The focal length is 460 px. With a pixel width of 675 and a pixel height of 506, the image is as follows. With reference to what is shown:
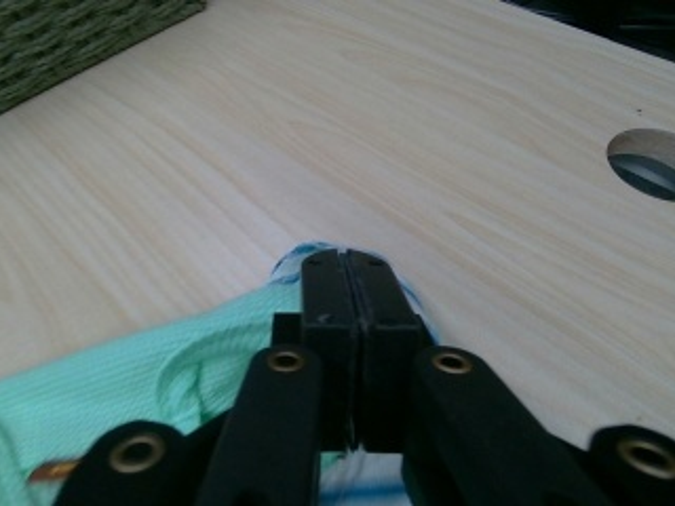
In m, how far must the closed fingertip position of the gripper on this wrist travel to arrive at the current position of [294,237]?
0.10

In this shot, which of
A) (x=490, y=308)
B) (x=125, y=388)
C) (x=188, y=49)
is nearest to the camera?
(x=125, y=388)

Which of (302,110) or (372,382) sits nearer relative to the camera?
(372,382)

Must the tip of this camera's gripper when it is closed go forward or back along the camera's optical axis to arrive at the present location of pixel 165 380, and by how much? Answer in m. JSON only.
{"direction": "forward", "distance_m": 0.050}

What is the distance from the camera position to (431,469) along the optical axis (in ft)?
0.22

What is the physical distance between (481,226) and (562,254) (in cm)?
3.5

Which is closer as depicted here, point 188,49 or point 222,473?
point 222,473

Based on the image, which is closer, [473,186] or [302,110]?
[473,186]

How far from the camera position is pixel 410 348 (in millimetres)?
75

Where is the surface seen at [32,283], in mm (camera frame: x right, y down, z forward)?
(-136, 14, 192)

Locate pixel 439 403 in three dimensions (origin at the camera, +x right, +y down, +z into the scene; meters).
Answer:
(0.013, 0.020, 0.062)

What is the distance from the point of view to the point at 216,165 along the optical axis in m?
0.23

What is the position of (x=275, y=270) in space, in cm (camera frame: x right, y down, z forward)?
(-2.7, 0.8, 19.3)

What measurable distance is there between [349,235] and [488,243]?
0.06 m

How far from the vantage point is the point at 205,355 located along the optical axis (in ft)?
0.53

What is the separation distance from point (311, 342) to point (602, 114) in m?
0.25

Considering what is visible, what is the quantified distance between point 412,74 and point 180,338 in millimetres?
202

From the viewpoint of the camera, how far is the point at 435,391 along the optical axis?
6.5 cm

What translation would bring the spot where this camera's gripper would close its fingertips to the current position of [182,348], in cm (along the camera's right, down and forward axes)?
(-5.4, 2.8, 4.9)

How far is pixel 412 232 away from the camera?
21.1 cm

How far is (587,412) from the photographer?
0.558ft

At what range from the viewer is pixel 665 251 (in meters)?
0.21

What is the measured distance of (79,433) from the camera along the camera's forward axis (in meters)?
0.15

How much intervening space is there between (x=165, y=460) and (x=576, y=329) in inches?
6.92

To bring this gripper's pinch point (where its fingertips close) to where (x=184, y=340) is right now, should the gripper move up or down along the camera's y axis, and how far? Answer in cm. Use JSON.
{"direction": "down", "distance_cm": 2.6}

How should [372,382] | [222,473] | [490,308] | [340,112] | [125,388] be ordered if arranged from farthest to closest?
[340,112], [490,308], [125,388], [372,382], [222,473]
